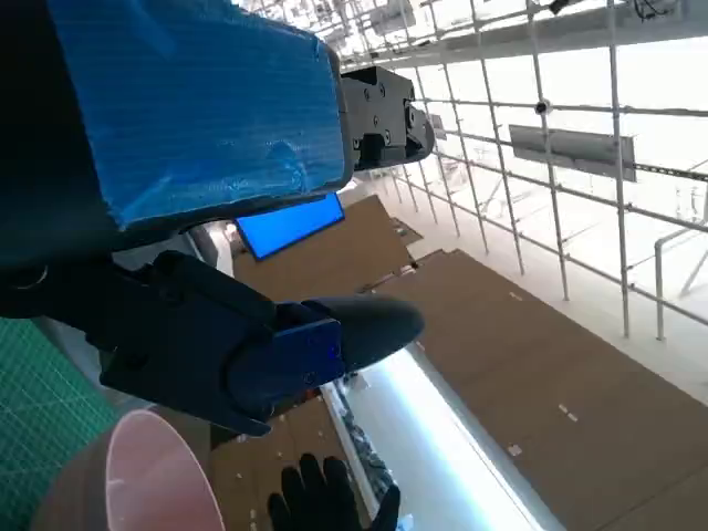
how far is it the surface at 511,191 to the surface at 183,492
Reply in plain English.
The distance of the surface at 511,191 from the surface at 183,492 is about 3.80 m.

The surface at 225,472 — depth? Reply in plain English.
The surface at 225,472 has a depth from the camera of 2.72 m.

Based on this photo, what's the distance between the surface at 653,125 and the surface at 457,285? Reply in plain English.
distance from the surface at 653,125 to the surface at 457,285 is roughly 1.61 m

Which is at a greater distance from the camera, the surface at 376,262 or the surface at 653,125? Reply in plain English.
Comparing the surface at 376,262 with the surface at 653,125, the object at greater depth is the surface at 376,262.

